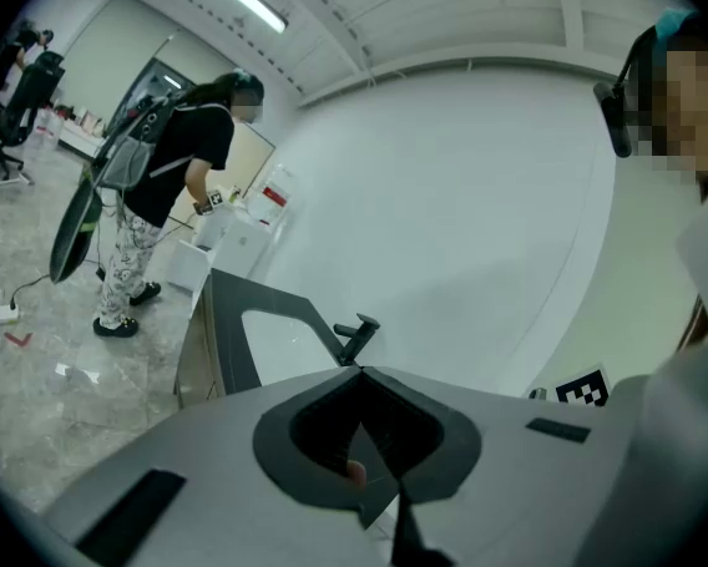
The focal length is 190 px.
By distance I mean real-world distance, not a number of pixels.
### Between the spot at (345, 160) and the spot at (459, 335), what's the distance? Tell me briefly.
The distance is about 122.0 centimeters.

### What is the depth value of the spot at (220, 323)? Tell me briefly.
Roughly 40.3 centimeters from the viewpoint.

### Depth reading at the spot at (502, 276)? Tell me briefly.
Approximately 46.1 centimeters.

### Which is closest to the camera between the spot at (459, 335) and the spot at (267, 277)? Tell me briefly.
The spot at (459, 335).

### As seen in the photo, which lies farther from the camera: the spot at (345, 160) or the spot at (485, 312)? Tell me briefly.
My answer is the spot at (345, 160).

